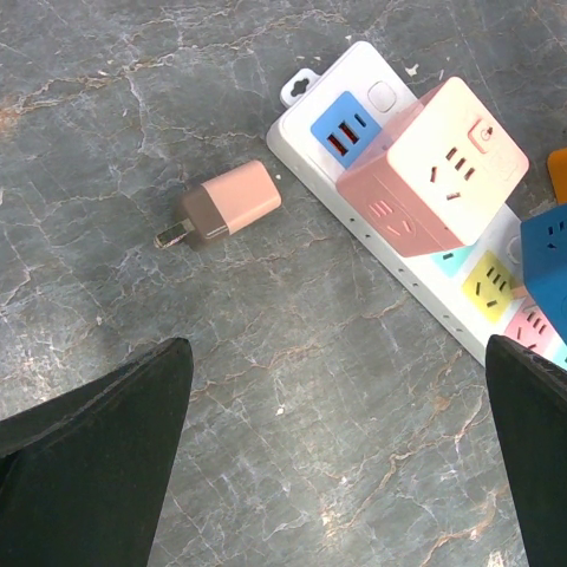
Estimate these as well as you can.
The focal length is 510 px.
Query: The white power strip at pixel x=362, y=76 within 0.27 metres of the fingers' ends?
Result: Yes.
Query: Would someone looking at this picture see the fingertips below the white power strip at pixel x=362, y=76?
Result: Yes.
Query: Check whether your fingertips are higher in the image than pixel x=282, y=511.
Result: Yes.
